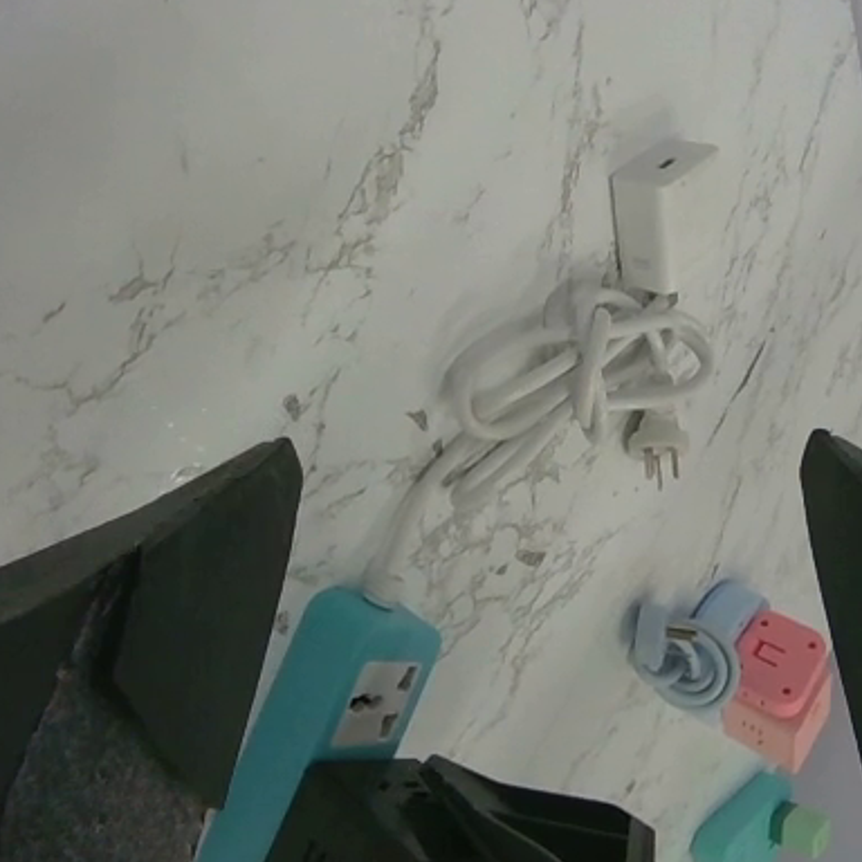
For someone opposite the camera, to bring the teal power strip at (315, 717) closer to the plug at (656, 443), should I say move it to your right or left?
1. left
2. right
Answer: 1.
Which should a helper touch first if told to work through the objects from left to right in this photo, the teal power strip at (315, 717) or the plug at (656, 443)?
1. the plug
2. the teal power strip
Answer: 2.
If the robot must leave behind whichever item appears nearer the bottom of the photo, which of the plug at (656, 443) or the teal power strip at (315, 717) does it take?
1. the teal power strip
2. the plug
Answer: 2.
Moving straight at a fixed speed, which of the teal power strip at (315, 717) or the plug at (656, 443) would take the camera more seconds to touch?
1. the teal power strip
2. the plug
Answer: 2.
